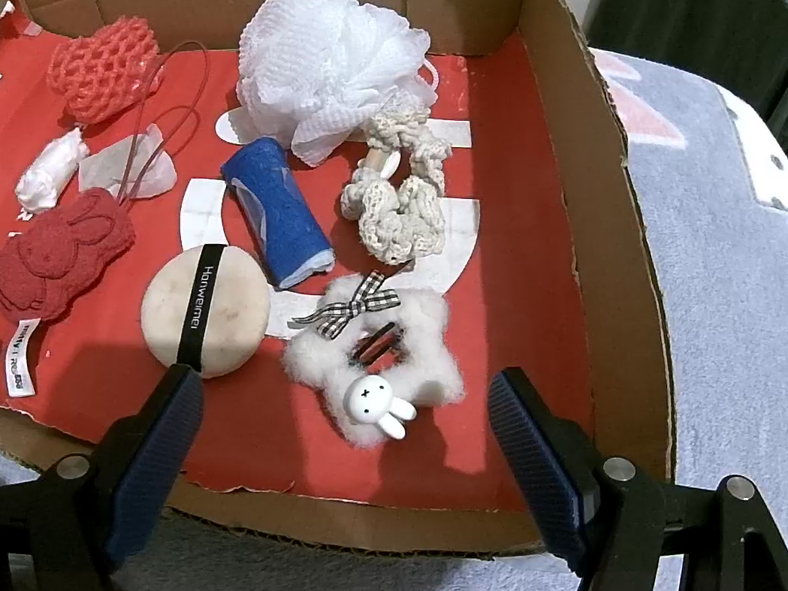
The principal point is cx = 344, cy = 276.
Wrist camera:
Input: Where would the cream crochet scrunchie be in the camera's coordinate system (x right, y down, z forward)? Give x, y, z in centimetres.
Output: (2.1, -2.1, 17.1)
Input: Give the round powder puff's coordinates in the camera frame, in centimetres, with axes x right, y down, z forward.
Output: (-5.0, 2.4, 16.3)
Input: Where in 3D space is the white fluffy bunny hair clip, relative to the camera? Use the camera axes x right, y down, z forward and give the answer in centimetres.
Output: (1.2, 4.0, 15.8)
